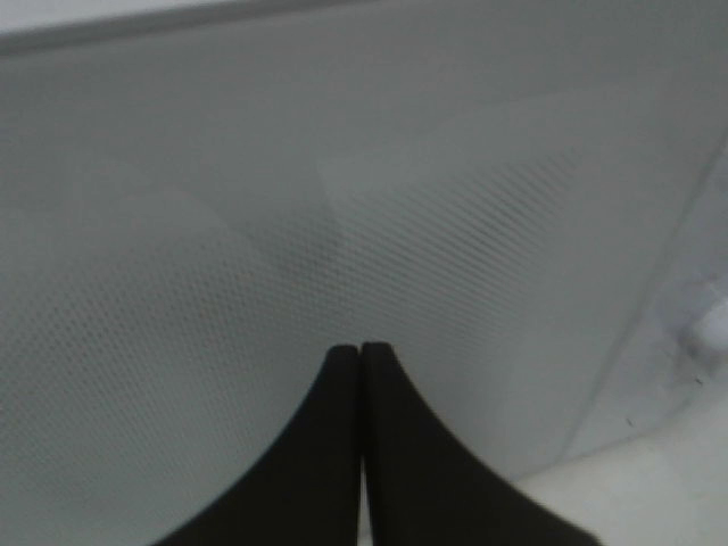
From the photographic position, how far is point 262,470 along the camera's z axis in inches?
2.95

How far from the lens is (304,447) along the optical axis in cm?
8.0

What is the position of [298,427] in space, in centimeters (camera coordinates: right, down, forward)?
(-1.0, 2.7, 8.6)

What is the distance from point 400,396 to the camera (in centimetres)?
9.4

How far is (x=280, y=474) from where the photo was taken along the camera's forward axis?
0.240 ft

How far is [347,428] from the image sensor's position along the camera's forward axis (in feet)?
0.28

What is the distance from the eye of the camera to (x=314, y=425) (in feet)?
0.28

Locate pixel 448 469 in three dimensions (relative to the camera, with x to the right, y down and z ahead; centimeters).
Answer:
(1.1, 2.9, 7.3)

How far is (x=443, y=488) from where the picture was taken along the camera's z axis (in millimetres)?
69

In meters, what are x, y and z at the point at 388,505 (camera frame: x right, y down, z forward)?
(0.003, 0.030, 0.065)

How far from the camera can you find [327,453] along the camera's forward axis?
7.8cm

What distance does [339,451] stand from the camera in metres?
0.08
